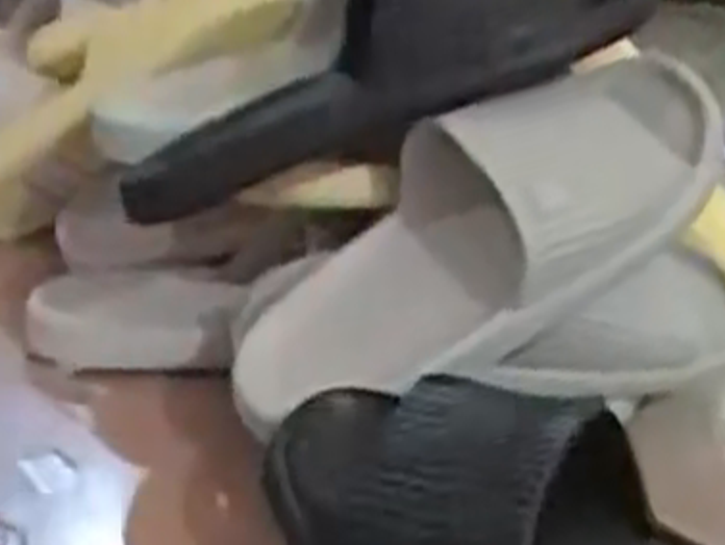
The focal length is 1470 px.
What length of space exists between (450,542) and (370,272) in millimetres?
159

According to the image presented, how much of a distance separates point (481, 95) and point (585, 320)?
0.121 meters

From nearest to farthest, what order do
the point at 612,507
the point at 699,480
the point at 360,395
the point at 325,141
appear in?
the point at 612,507 → the point at 360,395 → the point at 325,141 → the point at 699,480

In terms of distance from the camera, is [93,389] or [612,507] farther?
[93,389]

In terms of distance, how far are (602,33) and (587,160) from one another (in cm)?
7.5

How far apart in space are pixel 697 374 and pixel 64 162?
39.0 centimetres

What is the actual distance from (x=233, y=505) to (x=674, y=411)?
266 mm

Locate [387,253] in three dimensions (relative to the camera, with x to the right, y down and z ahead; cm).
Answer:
(1.2, -0.9, 71.8)

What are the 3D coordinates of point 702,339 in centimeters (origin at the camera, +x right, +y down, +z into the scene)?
(18.0, 3.6, 77.8)

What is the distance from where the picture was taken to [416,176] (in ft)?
2.380

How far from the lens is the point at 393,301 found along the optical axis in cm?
69.9

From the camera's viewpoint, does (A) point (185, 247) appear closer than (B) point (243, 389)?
No

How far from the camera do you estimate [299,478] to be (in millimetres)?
656

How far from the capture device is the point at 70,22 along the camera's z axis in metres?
1.007

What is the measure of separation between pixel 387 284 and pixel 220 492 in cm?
12.6

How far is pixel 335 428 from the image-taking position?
0.656 meters

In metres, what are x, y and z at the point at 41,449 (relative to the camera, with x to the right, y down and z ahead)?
(-0.159, 0.088, 0.728)

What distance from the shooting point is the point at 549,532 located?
581 mm

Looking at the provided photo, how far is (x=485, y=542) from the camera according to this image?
23.33 inches

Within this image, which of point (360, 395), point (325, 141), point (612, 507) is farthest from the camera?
point (325, 141)

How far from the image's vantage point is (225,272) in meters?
0.872

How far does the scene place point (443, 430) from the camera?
627mm

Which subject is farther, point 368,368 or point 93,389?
point 93,389
